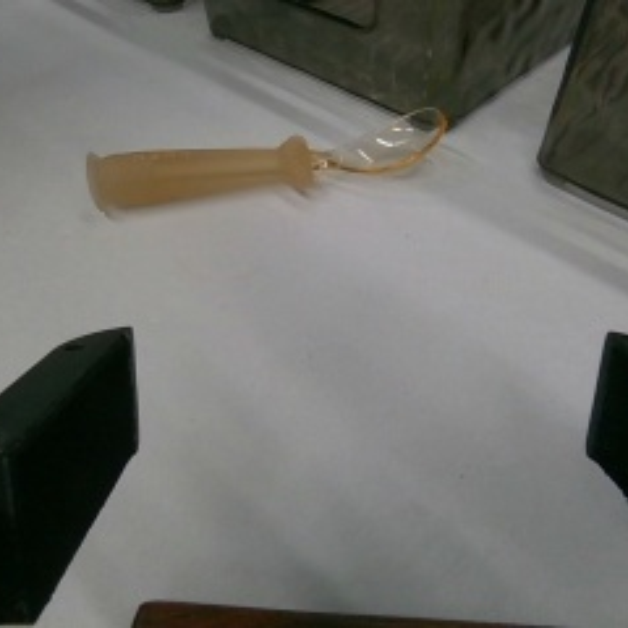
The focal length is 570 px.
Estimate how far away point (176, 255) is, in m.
0.19
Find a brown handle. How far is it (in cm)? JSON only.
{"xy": [134, 179], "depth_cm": 20.1}
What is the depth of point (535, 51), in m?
0.24
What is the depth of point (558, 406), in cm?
14.8
